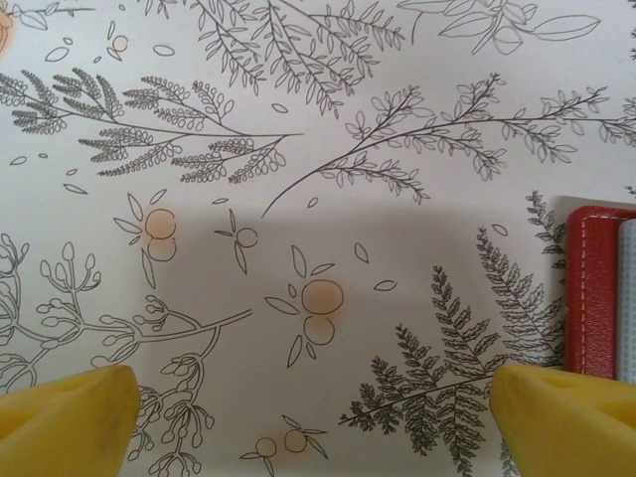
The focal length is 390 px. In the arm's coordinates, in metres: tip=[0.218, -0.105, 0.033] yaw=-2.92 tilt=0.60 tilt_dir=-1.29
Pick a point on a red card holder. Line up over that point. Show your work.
Red card holder: at (592, 226)
Spot straight below the gripper: (331, 364)
Offset right in the image ≈ 0.076 m
Offset up in the image ≈ 0.038 m
Image right, in the arm's axes = (cos(yaw), sin(yaw)) = (cos(-2.92), sin(-2.92)) = (-0.976, -0.220)
Image up, in the arm's axes = (-sin(yaw), cos(yaw)) = (0.220, -0.976)
Move = offset right * image right + offset up * image up = 0.076 * (-0.976, -0.220) + 0.038 * (0.220, -0.976) = (-0.066, -0.054) m
Goal = tip + move = (0.218, -0.105) + (-0.066, -0.054) = (0.152, -0.159) m
Distance to move = sqrt((-0.066)^2 + (-0.054)^2) = 0.085 m
Lined up before moving (within 0.02 m)? 0.085 >= 0.02, so no
